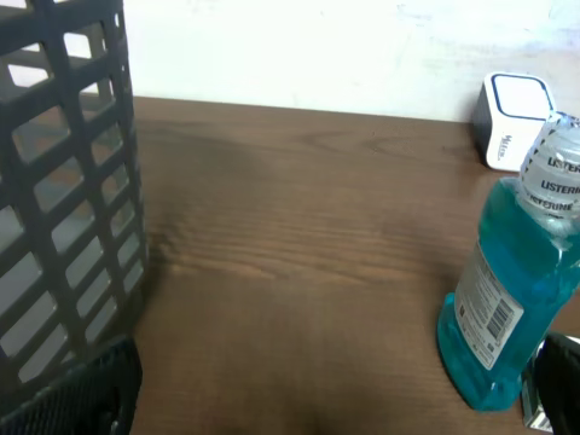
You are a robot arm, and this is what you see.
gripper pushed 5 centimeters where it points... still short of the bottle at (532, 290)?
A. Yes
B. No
A
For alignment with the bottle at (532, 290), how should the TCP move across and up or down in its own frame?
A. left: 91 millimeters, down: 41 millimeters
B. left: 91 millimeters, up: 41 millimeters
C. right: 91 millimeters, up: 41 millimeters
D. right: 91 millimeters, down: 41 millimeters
D
